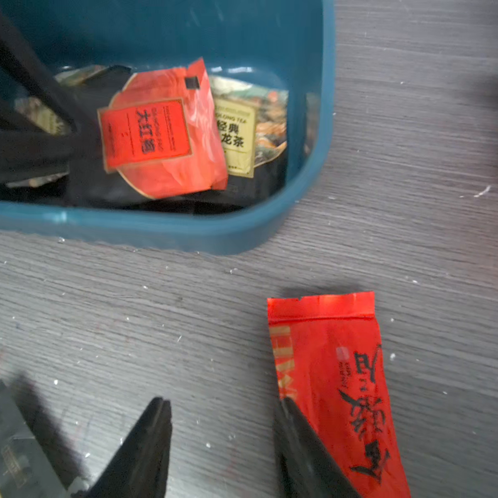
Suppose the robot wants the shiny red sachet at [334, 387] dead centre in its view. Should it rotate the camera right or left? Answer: right
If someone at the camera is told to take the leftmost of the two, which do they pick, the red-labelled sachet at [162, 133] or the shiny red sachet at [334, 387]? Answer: the red-labelled sachet
